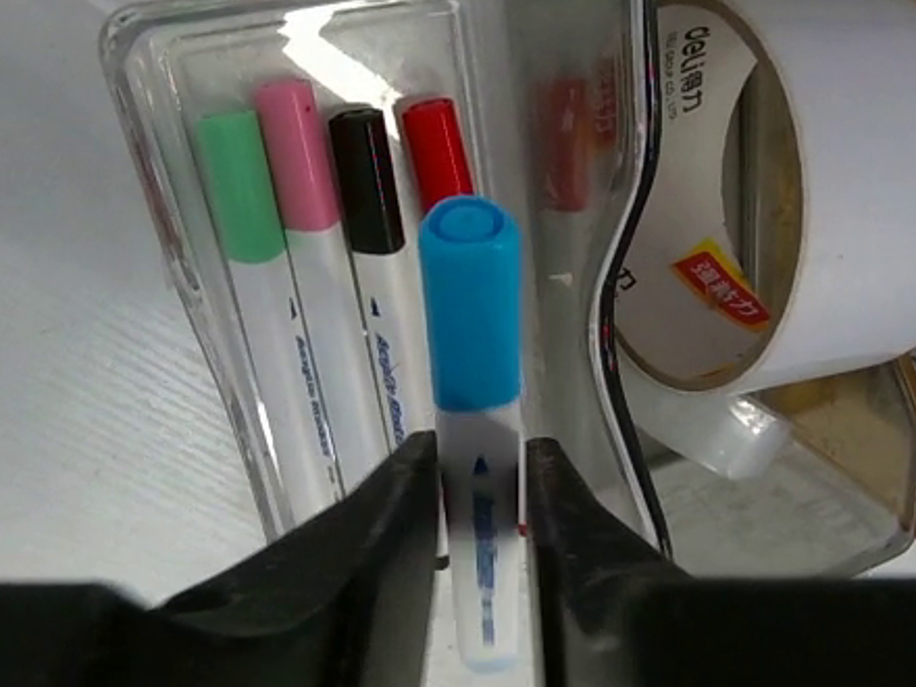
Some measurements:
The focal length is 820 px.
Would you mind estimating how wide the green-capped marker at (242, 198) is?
Around 14mm.
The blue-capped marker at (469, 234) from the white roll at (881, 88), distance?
Around 80mm.
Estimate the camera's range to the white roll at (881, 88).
Around 139mm.
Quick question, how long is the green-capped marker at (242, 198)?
Around 31mm.
